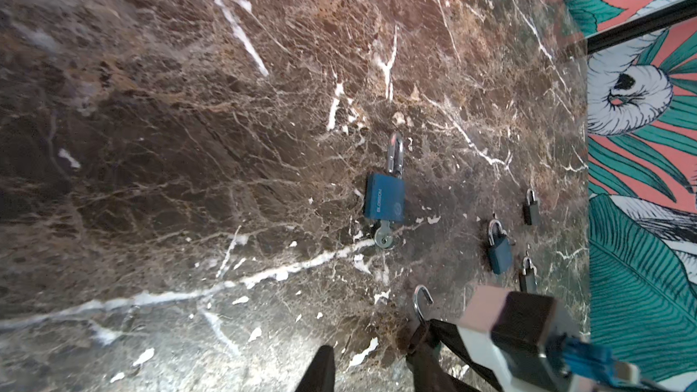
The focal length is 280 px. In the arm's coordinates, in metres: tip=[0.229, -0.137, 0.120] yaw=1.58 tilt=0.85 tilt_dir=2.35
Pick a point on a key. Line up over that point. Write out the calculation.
Key: pixel (383, 239)
Spot straight below the gripper: (255, 297)
Gap right in the picture ≈ 0.101 m
Gap up in the picture ≈ 0.030 m
Picture right, in the arm's axes = (cos(yaw), sin(yaw)) = (cos(1.58), sin(1.58)) = (-0.009, 1.000)
Picture up, in the arm's axes = (-sin(yaw), cos(yaw)) = (-1.000, -0.009)
Move = gap right · picture right + gap up · picture up = 0.101 · (-0.009, 1.000) + 0.030 · (-1.000, -0.009) = (-0.031, 0.101) m
New position = tip + move = (0.229, -0.137) + (-0.031, 0.101) = (0.198, -0.036) m
Distance to move = √((-0.031)² + 0.101²) = 0.106 m
Already lined up (within 0.02 m)? 0.106 ≥ 0.02, so no
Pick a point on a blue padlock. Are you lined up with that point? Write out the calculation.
Blue padlock: pixel (383, 197)
Spot straight below the gripper: (255, 297)
Gap right in the picture ≈ 0.094 m
Gap up in the picture ≈ 0.063 m
Picture right, in the arm's axes = (cos(yaw), sin(yaw)) = (cos(1.58), sin(1.58)) = (-0.009, 1.000)
Picture up, in the arm's axes = (-sin(yaw), cos(yaw)) = (-1.000, -0.009)
Move = gap right · picture right + gap up · picture up = 0.094 · (-0.009, 1.000) + 0.063 · (-1.000, -0.009) = (-0.064, 0.093) m
New position = tip + move = (0.229, -0.137) + (-0.064, 0.093) = (0.165, -0.044) m
Distance to move = √((-0.064)² + 0.093²) = 0.113 m
Lined up (within 0.02 m)? 0.113 ≥ 0.02, so no
